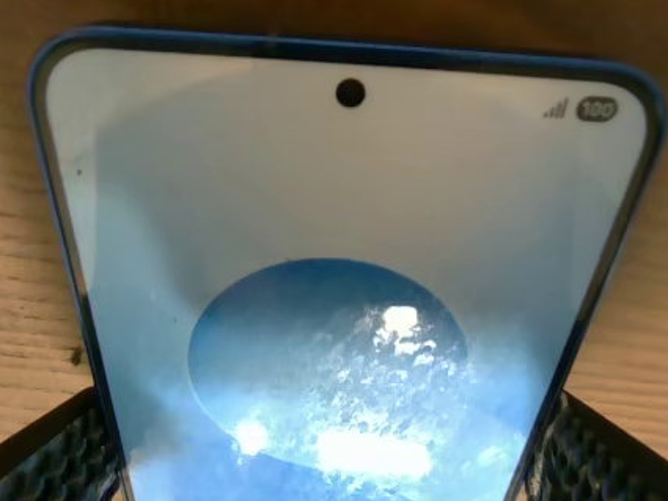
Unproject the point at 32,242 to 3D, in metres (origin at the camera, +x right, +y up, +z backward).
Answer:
(-0.050, 0.001, -0.083)

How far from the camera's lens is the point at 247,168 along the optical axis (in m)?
0.06

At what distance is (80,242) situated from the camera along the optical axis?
0.07 m

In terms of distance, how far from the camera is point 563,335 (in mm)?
77

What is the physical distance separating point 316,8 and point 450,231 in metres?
0.03

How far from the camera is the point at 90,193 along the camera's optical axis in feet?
0.22

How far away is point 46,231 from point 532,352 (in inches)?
3.12

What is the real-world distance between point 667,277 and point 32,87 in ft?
0.34

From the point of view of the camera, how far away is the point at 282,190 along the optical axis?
65 mm

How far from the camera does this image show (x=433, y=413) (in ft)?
0.27

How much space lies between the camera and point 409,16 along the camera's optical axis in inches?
2.64

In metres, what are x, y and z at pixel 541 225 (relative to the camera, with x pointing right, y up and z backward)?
(0.027, 0.003, -0.068)

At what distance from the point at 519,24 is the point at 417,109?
0.070ft

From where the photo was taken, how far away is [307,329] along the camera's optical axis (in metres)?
0.07

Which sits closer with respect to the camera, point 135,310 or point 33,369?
point 135,310

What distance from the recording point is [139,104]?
0.201ft

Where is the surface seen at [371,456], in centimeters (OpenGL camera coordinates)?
(0.6, -3.5, -8.7)

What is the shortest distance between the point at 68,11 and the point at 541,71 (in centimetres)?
6.2
